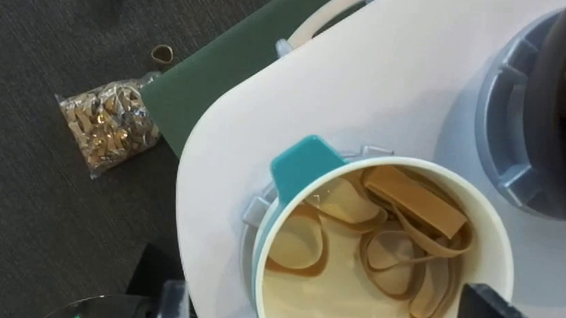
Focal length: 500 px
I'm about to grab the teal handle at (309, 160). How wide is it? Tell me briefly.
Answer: 1.9 centimeters
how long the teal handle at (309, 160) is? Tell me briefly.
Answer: 3.0 centimeters end to end.
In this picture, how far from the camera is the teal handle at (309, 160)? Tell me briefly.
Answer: The camera is 23.1 centimeters from the teal handle at (309, 160).
